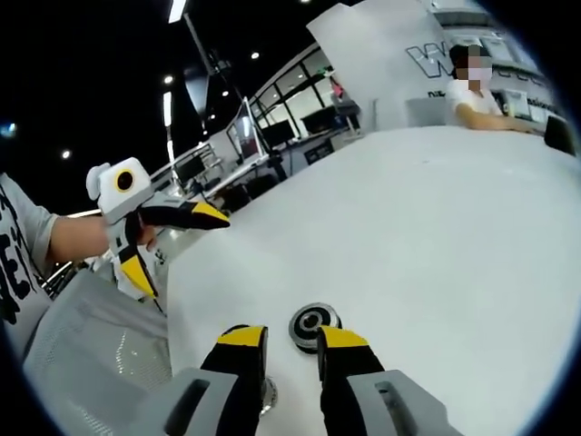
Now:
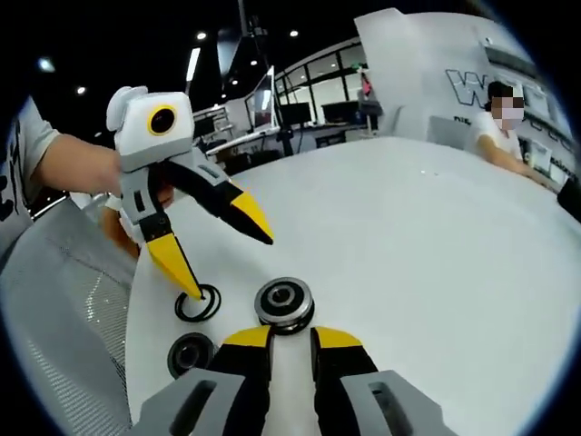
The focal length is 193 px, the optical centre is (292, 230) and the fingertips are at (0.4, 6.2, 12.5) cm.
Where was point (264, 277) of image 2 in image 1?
[292, 307]
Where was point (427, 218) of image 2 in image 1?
[424, 209]
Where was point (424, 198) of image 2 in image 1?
[417, 189]
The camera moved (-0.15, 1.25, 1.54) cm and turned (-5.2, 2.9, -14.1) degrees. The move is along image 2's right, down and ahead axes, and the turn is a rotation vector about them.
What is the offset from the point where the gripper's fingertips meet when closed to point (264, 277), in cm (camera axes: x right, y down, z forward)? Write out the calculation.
Match in image 1: (292, 307)
Lens distortion: small
Without the rotation = (292, 307) rotated by (5.2, -2.9, 14.1) degrees = (266, 284)
Disparity in y = 284 − 277 = 7 px, too small to triangulate
Depth by eye ≈ 17.5 cm
Right of the camera ≈ -2.6 cm
Down from the camera ≈ 4.4 cm
From the fingertips = (right, down, depth) − fingertips = (-2.6, 4.4, 17.5) − (0.4, 6.2, 12.5) = (-3.0, -1.8, 5.0) cm
Between the fingers? no
